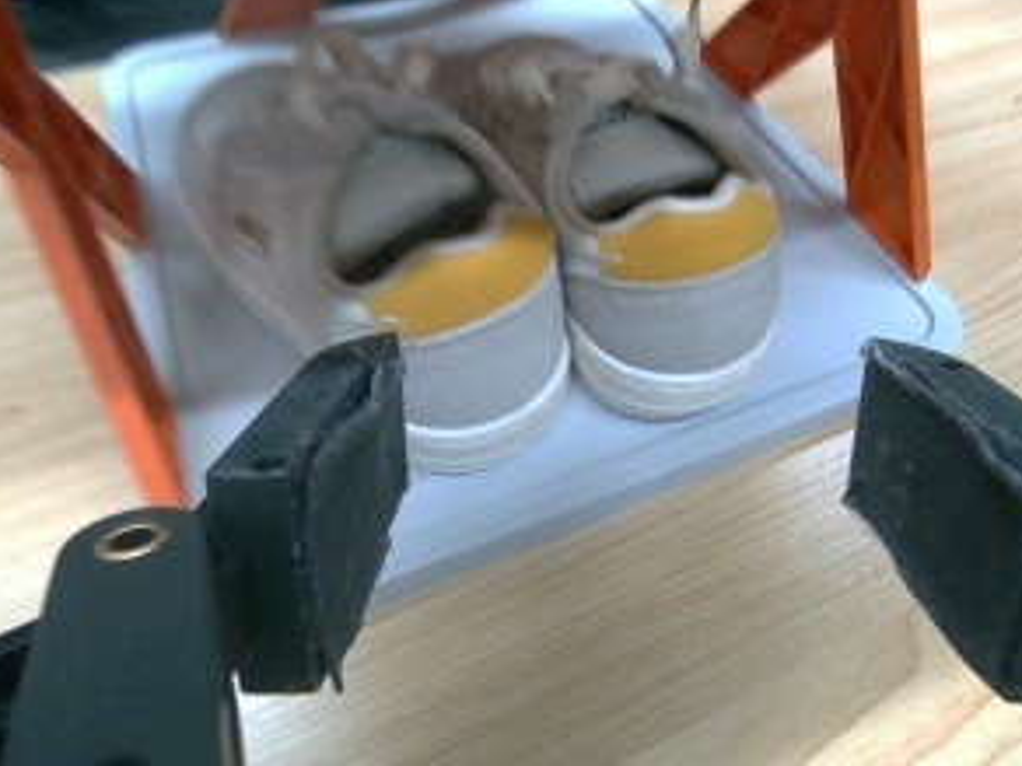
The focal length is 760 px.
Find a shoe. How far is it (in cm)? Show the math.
Position in the image: (369, 222)
Opposite edges: (278, 329), (508, 169)
Apparent size = √((508 - 278)² + (329 - 169)²) = 280 px
Actual size ≈ 7.2 cm
Depth = focal length · actual size / apparent size = 760 · 7.2 / 280 = 19.5 cm
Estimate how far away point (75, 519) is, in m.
0.20
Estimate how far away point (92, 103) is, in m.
0.31
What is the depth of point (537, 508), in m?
0.20
